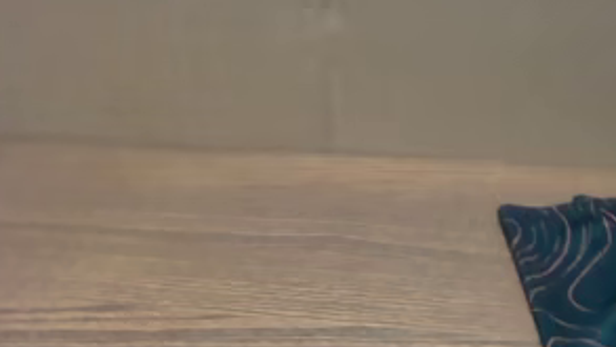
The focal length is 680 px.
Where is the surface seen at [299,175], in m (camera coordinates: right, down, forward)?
(-0.006, 0.002, 0.608)

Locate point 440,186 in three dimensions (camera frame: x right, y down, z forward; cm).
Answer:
(11.4, 1.1, 57.9)

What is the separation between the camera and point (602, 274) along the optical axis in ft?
1.433

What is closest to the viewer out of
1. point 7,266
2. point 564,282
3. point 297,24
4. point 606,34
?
point 564,282

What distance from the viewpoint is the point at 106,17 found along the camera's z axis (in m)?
0.637

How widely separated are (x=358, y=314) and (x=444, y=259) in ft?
0.289

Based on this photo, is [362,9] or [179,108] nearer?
[362,9]

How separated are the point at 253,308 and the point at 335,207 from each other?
14.3cm

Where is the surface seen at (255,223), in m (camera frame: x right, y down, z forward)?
(-0.039, 0.039, 0.530)

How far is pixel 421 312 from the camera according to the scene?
1.375ft

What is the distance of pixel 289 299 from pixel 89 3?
0.357 metres

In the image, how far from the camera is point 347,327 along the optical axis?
41.0 cm

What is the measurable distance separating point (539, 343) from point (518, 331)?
0.015 metres

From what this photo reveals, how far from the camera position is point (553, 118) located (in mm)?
588

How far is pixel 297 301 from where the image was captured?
437 mm

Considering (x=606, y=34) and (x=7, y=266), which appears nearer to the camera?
(x=7, y=266)

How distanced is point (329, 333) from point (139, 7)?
36.6cm

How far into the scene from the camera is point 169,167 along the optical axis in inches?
25.10

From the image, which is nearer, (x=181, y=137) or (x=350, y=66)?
(x=350, y=66)

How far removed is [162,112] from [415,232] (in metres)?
0.288

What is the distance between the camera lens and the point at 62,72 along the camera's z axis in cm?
67.0

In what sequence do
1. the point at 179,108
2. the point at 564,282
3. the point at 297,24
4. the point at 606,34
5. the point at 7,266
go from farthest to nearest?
the point at 179,108
the point at 297,24
the point at 606,34
the point at 7,266
the point at 564,282

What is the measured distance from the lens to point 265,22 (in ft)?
1.991
